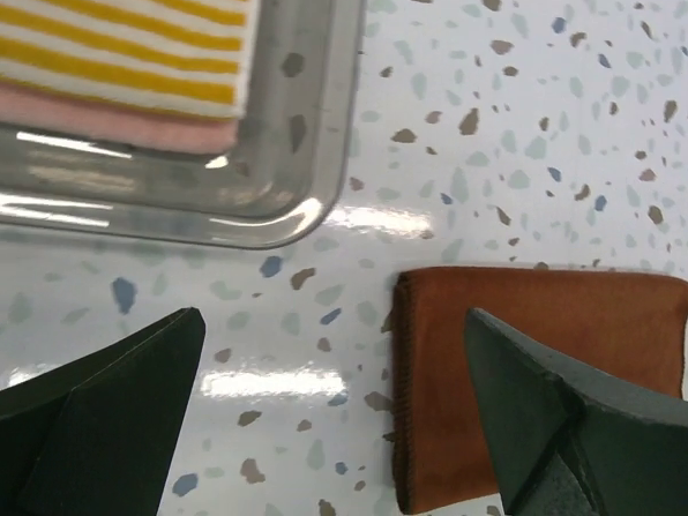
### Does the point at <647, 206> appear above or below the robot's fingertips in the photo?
above

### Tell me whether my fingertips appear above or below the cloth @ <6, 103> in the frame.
below

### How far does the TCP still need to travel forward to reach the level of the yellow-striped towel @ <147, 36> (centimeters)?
approximately 14.9cm

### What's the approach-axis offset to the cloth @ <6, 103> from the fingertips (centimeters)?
approximately 11.6cm

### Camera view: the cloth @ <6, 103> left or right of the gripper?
left

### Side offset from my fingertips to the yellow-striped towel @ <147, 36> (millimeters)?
97mm to the left

